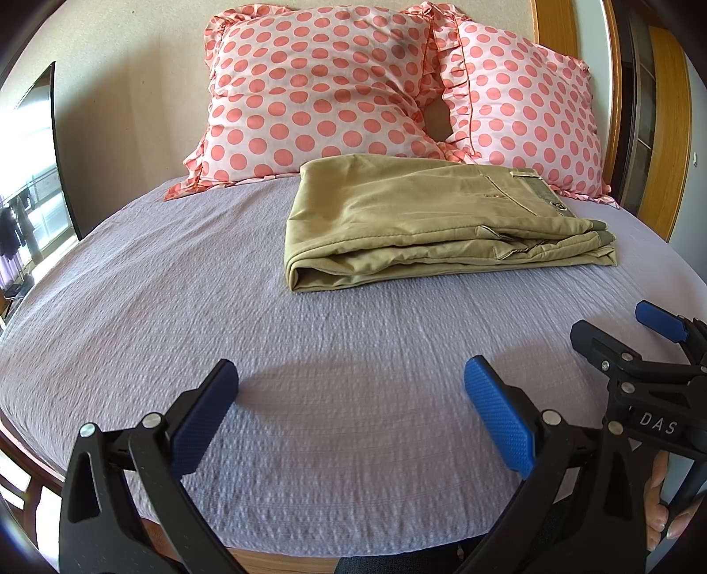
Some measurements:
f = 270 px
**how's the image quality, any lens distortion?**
Mostly sharp, with strong fisheye distortion

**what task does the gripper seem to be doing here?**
It looks like a clothes folding or tidying task on a bed.

**distance from the lilac bed sheet at (221, 309) to the spot at pixel (556, 382)? A rough figure will do.**
8 in

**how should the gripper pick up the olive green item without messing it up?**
Grip through all the layers at an edge and lift slowly, supporting it from below if possible so it doesn't unfold.

